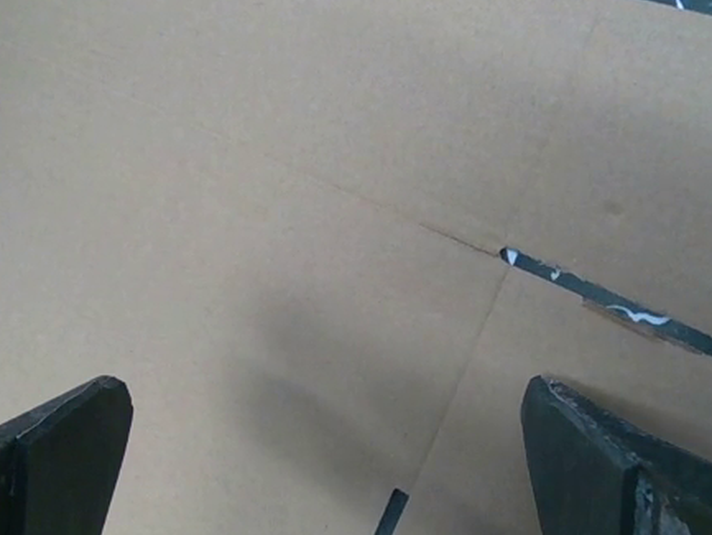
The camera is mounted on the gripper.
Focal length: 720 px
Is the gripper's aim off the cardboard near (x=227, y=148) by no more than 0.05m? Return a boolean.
true
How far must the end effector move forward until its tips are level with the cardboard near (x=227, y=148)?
0.080m
